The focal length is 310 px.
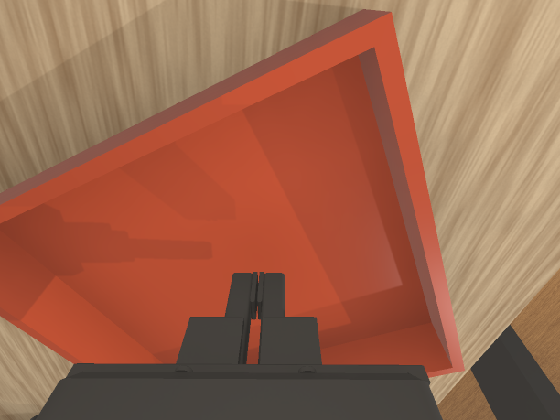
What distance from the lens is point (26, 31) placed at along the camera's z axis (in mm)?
100

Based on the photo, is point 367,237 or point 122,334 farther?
point 122,334

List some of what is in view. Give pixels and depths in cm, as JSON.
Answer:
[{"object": "tray", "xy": [240, 214], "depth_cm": 13.8}]

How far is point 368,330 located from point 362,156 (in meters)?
0.116

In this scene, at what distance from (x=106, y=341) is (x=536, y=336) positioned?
221.7 centimetres

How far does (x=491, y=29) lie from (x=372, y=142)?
50 mm

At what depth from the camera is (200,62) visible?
0.105m

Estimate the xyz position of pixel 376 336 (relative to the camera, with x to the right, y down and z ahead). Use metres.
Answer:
(0.060, 0.078, 0.188)

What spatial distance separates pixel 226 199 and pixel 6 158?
0.300ft

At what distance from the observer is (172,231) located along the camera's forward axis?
0.143 meters

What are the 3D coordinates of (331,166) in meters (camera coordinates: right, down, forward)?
(0.021, -0.017, 0.124)

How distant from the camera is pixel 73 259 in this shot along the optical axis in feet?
0.504

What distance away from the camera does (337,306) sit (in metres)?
0.173

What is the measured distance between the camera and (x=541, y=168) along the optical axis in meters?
0.127

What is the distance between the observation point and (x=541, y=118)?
11.6 cm

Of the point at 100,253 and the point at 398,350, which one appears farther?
the point at 398,350

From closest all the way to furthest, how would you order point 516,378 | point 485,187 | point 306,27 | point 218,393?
1. point 218,393
2. point 306,27
3. point 485,187
4. point 516,378

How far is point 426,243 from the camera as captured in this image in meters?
0.111
